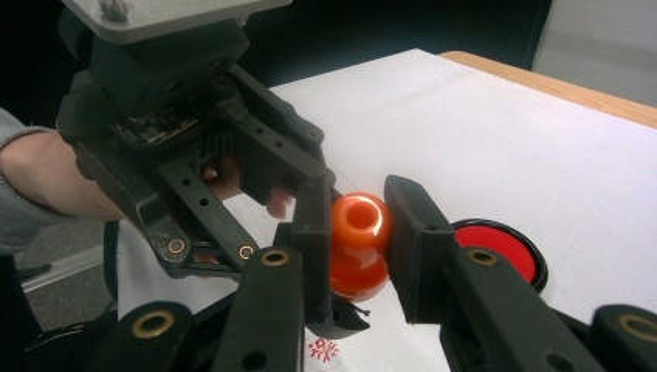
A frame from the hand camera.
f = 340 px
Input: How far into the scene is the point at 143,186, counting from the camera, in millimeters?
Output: 110 mm.
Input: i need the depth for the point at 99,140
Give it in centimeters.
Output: 11.3 cm.
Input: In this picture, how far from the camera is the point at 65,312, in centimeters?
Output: 102.1 cm.
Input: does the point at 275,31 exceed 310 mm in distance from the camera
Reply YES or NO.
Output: YES.
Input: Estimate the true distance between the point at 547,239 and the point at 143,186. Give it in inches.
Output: 10.1 in.
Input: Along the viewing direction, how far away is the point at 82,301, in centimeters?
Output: 104.6 cm.
